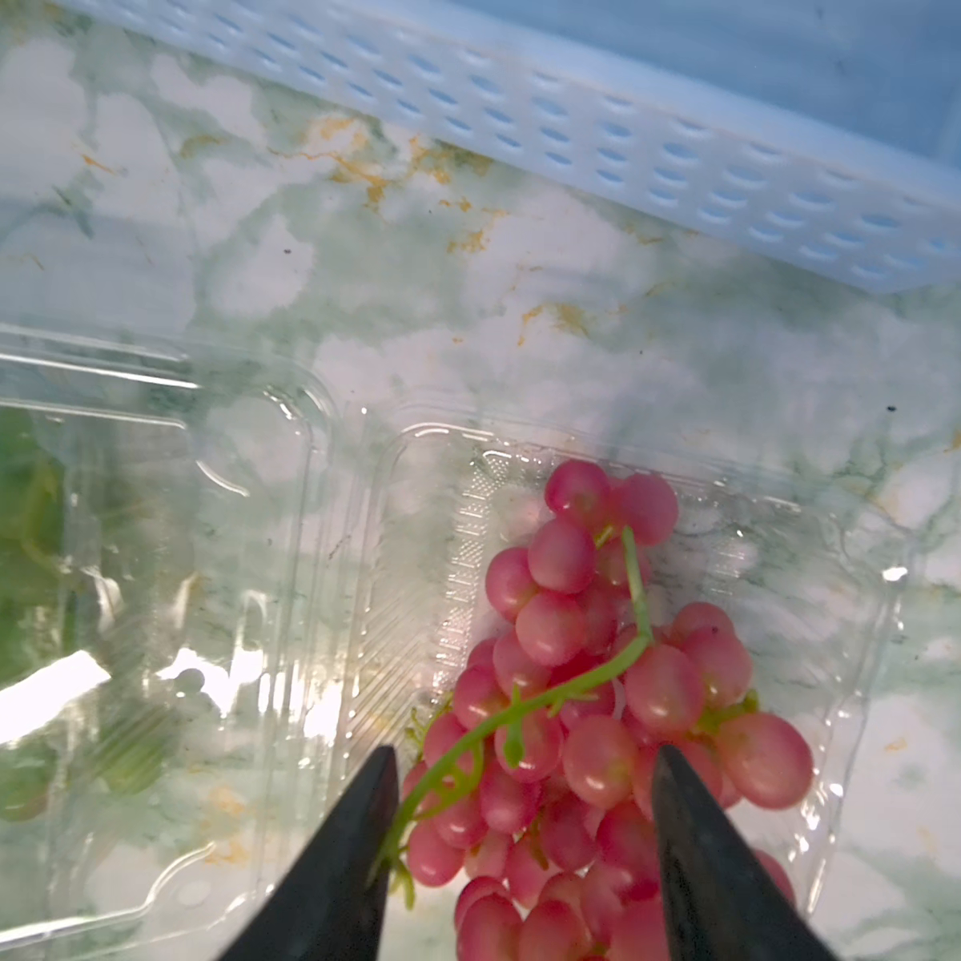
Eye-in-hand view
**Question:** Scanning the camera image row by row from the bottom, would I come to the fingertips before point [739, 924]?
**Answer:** no

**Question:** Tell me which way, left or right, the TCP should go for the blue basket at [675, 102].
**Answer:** right

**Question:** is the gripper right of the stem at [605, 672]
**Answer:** no

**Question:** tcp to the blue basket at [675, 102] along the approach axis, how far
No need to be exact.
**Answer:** 47 mm

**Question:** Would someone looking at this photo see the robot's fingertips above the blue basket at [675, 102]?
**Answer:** no

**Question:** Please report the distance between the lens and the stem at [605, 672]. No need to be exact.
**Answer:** 131 mm

